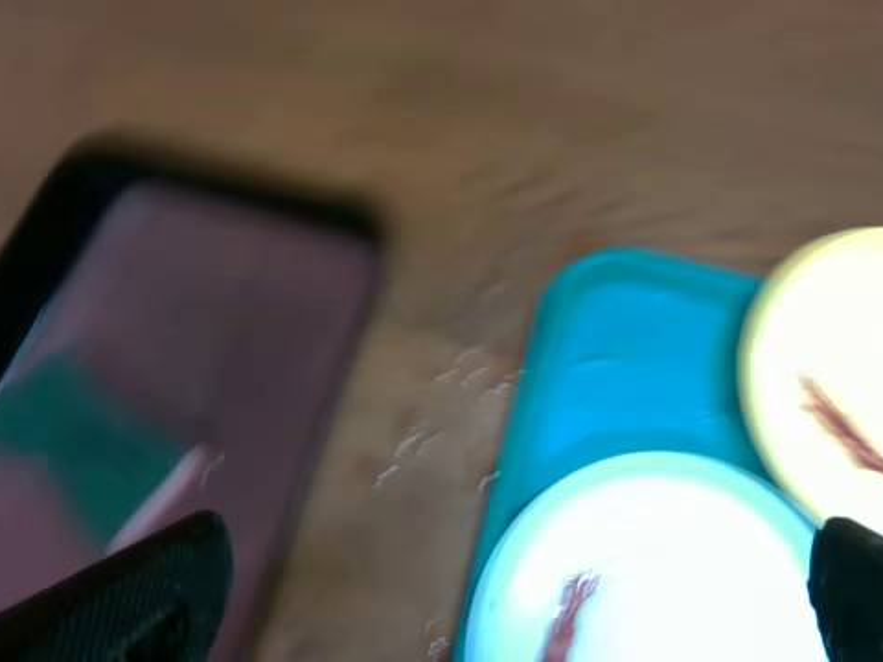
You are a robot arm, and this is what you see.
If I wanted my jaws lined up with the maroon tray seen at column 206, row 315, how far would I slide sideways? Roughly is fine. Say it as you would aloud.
Eighteen centimetres to the left
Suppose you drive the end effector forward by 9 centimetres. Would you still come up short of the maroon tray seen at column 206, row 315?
Yes
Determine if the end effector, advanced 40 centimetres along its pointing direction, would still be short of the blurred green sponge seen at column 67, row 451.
No
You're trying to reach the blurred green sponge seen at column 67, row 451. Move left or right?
Left
